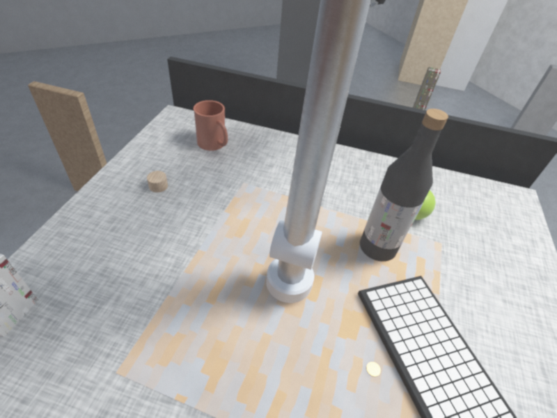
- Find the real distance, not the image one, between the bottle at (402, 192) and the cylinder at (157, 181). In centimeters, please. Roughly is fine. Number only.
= 50
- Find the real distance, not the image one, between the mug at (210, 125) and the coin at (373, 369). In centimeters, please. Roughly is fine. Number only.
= 62
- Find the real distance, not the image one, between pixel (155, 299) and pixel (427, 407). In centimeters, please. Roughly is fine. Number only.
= 45
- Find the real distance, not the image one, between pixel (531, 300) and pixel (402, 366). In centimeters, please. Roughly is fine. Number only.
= 31
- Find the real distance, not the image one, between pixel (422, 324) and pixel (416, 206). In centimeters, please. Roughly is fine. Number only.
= 19
